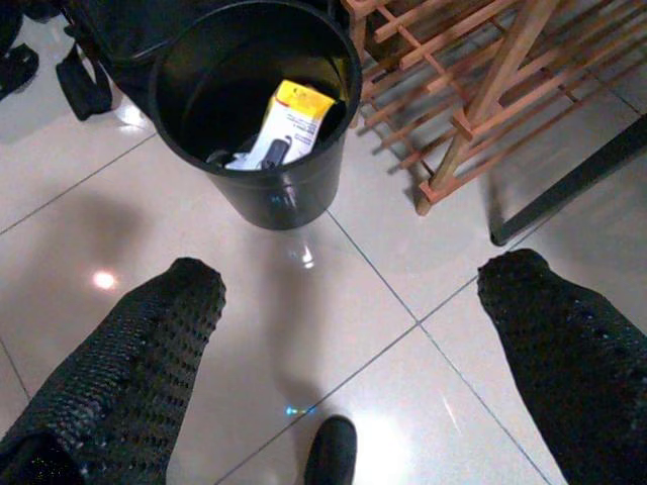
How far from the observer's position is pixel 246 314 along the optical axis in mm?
660

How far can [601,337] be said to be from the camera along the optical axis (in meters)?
0.065

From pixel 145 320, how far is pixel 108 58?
1.920 ft

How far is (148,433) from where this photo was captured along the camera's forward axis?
0.219ft

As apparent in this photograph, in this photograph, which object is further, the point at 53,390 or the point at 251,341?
the point at 251,341

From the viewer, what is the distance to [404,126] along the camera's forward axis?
0.682 meters

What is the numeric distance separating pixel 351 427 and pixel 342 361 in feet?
0.314

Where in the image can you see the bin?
[258, 101]

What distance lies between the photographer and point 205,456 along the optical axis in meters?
0.603

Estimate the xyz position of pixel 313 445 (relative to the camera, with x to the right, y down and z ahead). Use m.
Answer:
(-0.013, 0.301, 0.588)

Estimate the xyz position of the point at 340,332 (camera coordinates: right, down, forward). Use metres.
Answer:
(0.027, 0.151, 0.645)

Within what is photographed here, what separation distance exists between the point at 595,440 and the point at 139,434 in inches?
2.84

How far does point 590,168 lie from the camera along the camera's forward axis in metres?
0.404

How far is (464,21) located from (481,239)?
0.349 metres

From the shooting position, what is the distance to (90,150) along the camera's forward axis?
0.749 m

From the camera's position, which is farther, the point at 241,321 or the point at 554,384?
the point at 241,321

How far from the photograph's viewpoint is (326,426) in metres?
0.596

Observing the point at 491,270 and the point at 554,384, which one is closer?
the point at 554,384
